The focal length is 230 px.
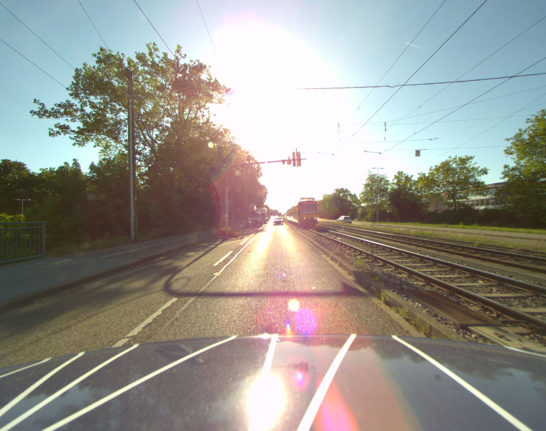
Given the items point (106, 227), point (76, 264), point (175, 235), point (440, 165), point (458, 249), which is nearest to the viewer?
point (76, 264)

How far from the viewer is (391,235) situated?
17170 millimetres

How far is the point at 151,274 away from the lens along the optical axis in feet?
23.7

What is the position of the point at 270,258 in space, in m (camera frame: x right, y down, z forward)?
(-0.09, 1.69, 9.12)

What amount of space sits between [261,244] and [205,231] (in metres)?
13.4

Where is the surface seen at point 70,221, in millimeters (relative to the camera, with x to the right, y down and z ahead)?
(-12075, 370, 13909)

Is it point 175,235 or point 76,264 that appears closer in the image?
point 76,264

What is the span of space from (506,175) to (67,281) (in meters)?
41.7

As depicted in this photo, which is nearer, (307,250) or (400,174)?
(307,250)

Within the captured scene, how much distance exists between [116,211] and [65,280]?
34.5 feet

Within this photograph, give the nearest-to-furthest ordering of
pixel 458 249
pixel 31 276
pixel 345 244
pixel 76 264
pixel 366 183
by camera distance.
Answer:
pixel 31 276 < pixel 76 264 < pixel 458 249 < pixel 345 244 < pixel 366 183

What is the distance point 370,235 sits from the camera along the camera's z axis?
15799 millimetres

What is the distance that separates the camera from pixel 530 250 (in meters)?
8.31

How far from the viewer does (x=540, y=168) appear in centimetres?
2588

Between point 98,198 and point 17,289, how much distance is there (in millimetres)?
11423

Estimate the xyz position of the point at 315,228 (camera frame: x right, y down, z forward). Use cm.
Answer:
(522, 157, 2856)

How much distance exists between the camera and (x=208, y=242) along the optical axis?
1635cm

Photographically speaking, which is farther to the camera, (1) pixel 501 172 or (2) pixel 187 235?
(1) pixel 501 172

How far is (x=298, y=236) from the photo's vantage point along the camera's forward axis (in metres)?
17.7

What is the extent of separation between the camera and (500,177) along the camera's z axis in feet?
105

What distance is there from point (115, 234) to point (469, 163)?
49.2 metres

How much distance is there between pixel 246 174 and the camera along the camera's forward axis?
46.3 meters

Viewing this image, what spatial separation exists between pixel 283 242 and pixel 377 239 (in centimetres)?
611
